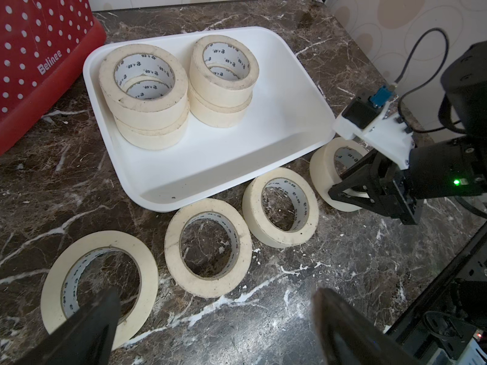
the marble at x=10, y=208 L-R distance from jaws (centimetres; use signs: + is right) = -26.2
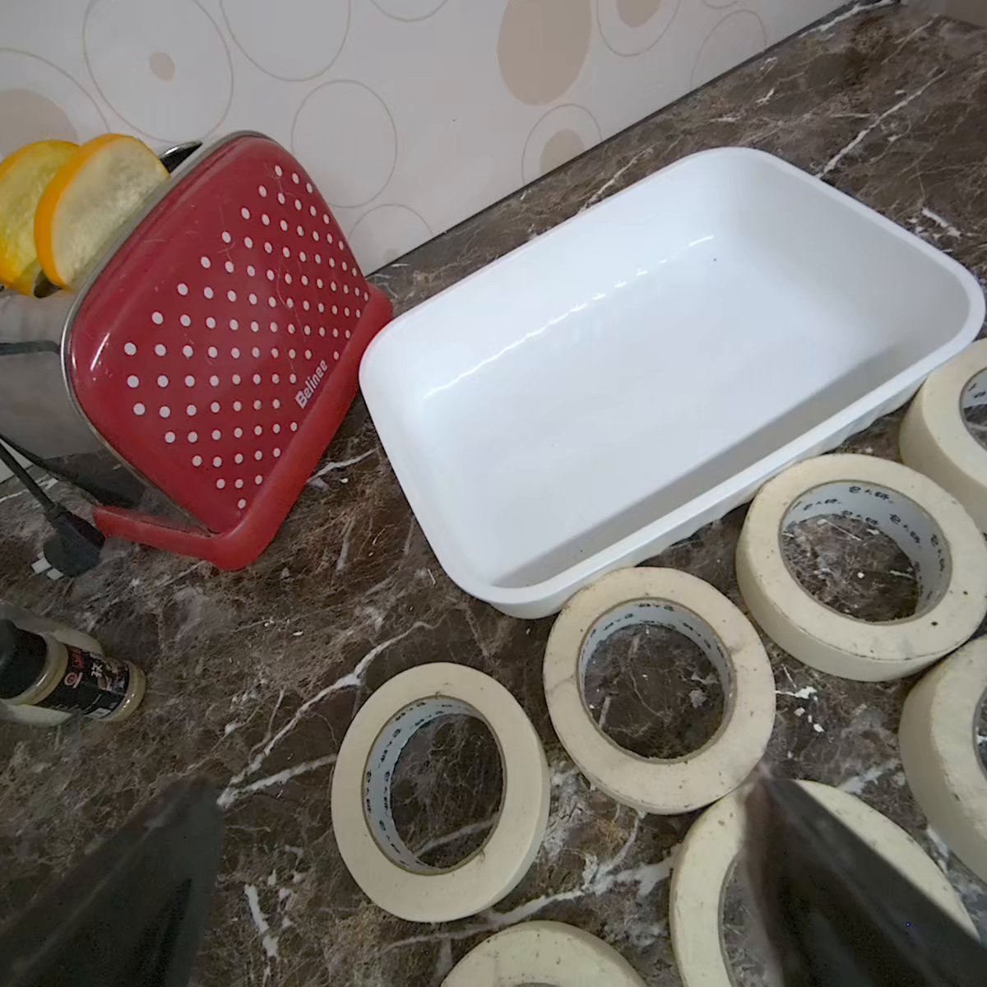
the small seasoning bottle at x=18, y=666 L-R distance from jaws (centimetres; positive means right) = -26.9
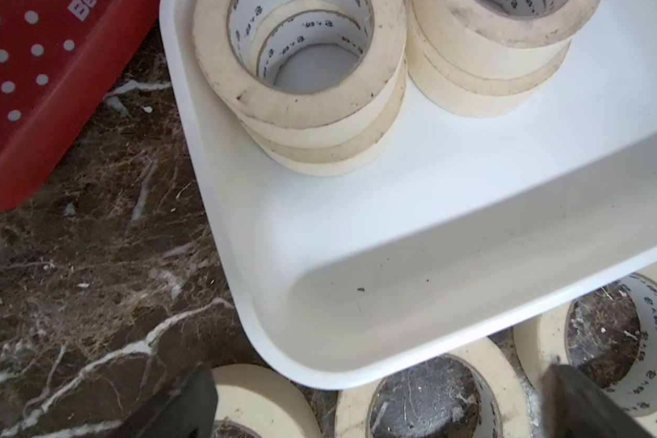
the marble at x=57, y=304 L-R distance from jaws (centimetres; positive means right) = -21.5
